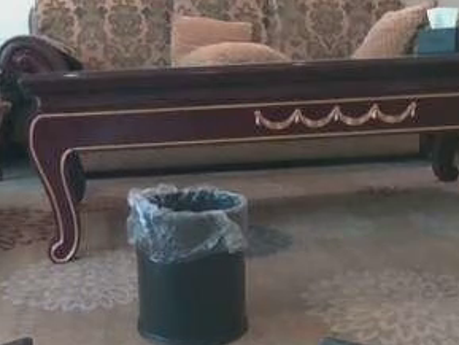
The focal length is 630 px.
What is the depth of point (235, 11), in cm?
345.1
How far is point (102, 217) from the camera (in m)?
2.23
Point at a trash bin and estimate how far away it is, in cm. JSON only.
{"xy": [188, 231], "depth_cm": 113.1}
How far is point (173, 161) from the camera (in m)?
2.94
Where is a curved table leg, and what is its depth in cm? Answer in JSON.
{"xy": [445, 147], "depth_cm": 250.7}
